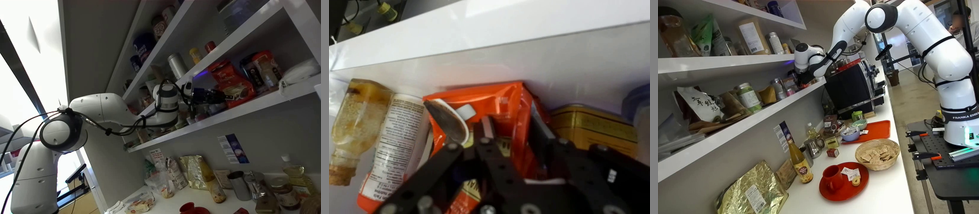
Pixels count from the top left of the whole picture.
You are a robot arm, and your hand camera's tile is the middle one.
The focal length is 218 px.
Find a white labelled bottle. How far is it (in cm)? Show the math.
Pixel: (398, 136)
Endpoints: (380, 201), (417, 97)
Size in the image = √((417 - 380)² + (201 - 97)²) = 110 px
Actual size ≈ 12.6 cm
Distance = focal length · actual size / size in the image = 218 · 12.6 / 110 = 25.0 cm
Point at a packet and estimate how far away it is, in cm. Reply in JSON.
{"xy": [476, 96], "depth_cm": 16.9}
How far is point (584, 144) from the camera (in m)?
0.164
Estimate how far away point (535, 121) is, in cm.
15.7
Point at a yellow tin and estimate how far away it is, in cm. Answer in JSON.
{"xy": [594, 127], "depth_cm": 16.7}
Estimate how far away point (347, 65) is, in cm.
22.6
